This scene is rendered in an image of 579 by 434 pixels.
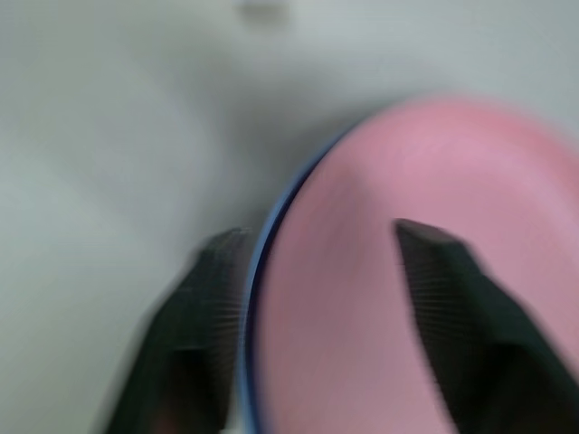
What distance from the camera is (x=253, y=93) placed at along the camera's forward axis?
15.8cm

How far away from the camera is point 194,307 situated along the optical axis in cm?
6.6

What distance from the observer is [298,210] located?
13.1 cm

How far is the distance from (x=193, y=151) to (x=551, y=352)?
0.129 metres

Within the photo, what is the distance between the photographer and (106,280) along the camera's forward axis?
12.4 cm

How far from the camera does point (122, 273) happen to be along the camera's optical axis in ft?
0.416

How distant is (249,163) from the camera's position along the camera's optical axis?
15.1 cm

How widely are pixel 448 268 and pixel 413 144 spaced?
10.0 cm

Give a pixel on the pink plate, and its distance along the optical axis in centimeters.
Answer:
(430, 172), 16.6 centimeters

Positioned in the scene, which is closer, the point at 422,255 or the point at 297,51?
the point at 422,255

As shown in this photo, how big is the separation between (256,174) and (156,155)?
0.040 meters

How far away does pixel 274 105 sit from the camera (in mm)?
160

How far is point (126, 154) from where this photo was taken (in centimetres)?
13.7

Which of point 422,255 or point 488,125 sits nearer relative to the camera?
point 422,255

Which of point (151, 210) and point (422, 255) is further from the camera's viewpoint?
point (151, 210)

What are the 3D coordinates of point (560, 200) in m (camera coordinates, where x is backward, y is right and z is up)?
(-0.181, 0.142, 0.008)

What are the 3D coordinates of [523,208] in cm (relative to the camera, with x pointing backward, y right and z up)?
(-18.2, 12.3, 0.4)

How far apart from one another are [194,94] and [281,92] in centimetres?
3.9

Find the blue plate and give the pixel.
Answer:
[256,272]
